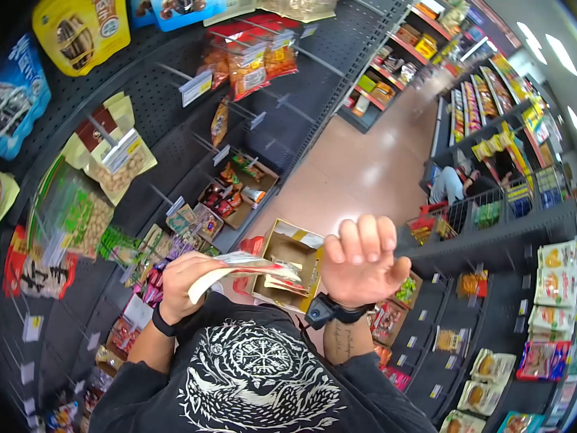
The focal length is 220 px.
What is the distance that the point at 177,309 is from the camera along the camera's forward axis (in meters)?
0.275

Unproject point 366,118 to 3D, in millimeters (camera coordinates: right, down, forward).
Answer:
(757, -968, 1921)

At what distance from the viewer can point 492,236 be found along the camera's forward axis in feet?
2.486

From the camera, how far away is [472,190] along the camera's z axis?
52.27 inches

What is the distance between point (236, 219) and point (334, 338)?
1.105 m

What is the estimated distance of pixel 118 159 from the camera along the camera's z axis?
0.231m

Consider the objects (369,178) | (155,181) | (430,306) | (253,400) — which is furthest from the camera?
(369,178)

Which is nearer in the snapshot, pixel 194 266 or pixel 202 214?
pixel 194 266

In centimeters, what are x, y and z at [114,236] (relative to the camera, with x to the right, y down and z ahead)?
(-47.5, 5.0, 46.1)

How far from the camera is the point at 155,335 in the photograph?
294mm

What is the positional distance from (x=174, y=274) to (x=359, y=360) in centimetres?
33.7

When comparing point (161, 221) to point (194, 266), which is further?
point (161, 221)

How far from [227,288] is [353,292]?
1.209 m

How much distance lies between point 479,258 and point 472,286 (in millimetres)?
222

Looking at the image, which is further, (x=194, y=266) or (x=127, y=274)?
(x=127, y=274)

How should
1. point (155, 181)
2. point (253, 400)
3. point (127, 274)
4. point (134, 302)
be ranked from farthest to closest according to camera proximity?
point (134, 302)
point (155, 181)
point (127, 274)
point (253, 400)

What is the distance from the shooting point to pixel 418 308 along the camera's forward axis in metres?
1.325

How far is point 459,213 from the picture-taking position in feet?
3.591

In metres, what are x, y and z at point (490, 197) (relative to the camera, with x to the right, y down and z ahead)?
(1.205, -0.129, 0.906)

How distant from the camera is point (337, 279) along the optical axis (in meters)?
0.249

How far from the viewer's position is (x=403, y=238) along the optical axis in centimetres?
178.0

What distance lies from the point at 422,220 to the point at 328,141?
1123mm

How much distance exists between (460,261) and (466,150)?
1.312 m
